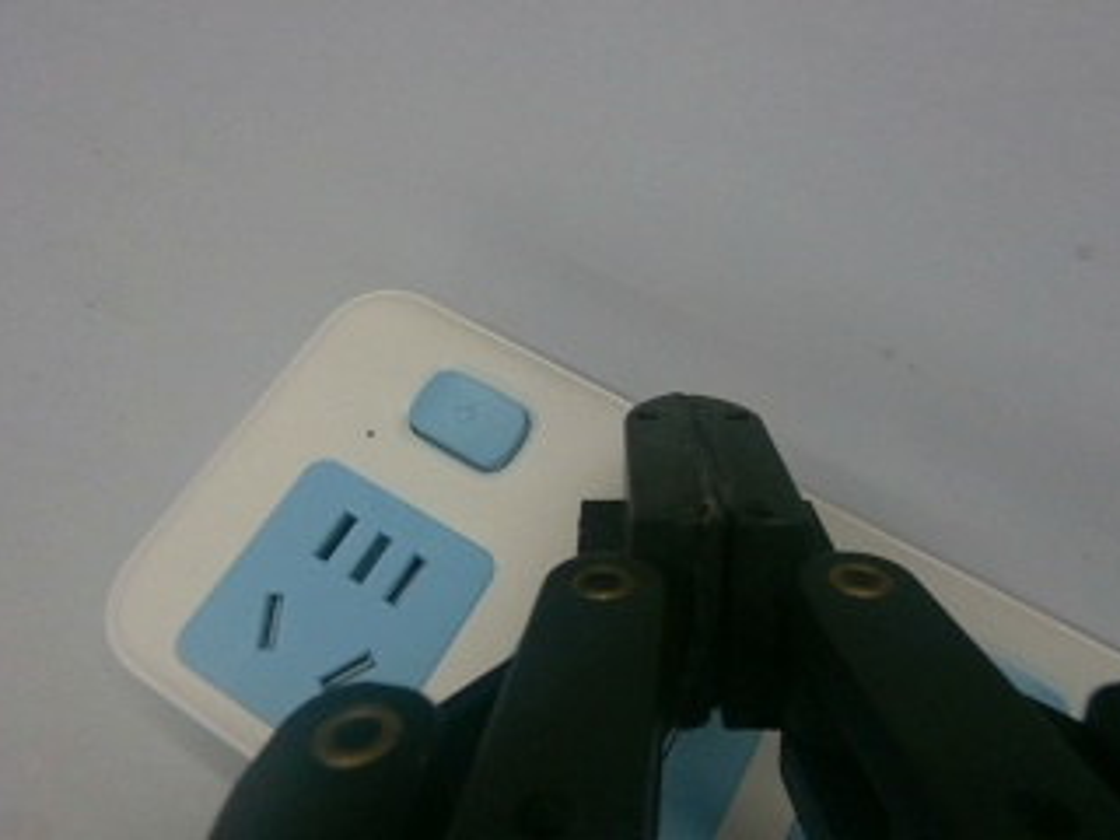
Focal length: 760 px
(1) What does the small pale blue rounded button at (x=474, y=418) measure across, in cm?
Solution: 1.2 centimeters
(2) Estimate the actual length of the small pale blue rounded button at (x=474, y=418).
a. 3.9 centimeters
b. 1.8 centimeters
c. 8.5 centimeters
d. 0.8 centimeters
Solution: b. 1.8 centimeters
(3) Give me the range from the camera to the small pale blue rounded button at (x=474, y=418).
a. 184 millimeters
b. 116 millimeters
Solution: b. 116 millimeters
